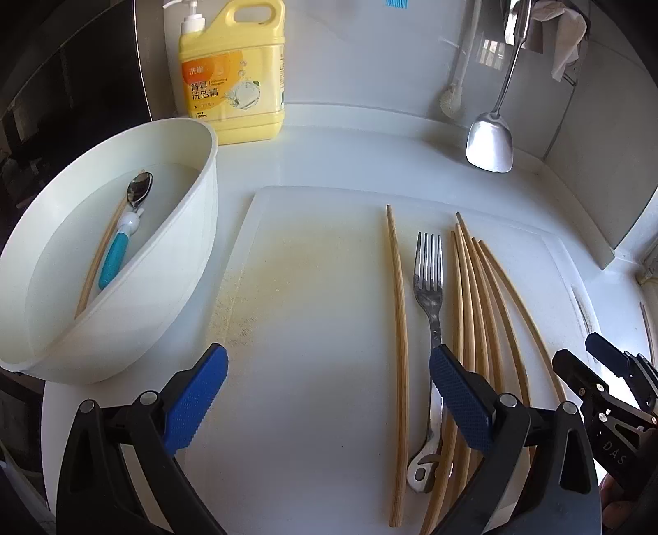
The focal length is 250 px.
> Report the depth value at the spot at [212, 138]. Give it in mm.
157 mm
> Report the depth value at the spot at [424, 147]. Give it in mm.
342 mm
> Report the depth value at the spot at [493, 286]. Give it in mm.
172 mm
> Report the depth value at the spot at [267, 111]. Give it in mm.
277 mm
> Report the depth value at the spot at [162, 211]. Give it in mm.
188 mm
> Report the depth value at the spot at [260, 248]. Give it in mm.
185 mm
